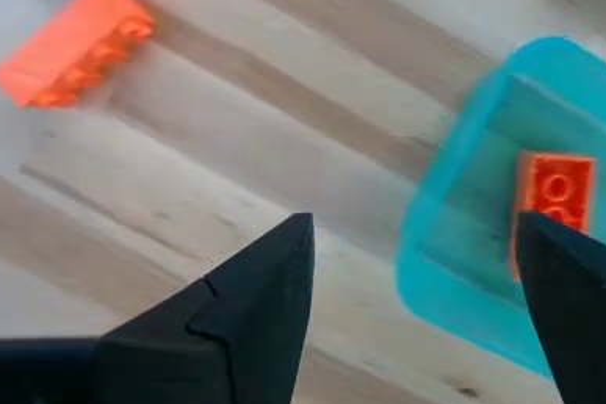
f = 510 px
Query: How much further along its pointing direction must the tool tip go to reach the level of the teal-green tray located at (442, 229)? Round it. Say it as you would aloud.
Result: six inches
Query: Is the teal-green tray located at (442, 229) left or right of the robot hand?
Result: right
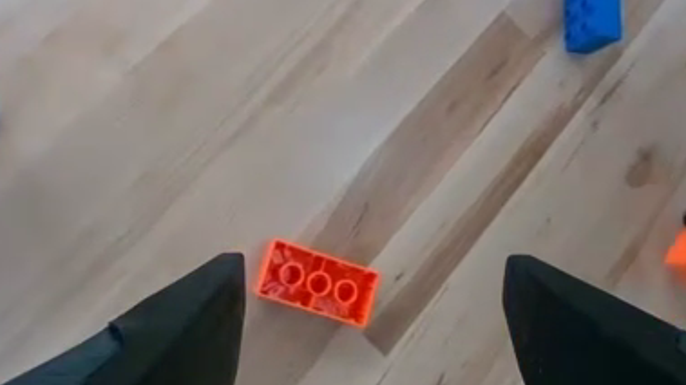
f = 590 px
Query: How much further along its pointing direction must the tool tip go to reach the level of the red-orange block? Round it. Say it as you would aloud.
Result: seven inches
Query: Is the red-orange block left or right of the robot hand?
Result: left
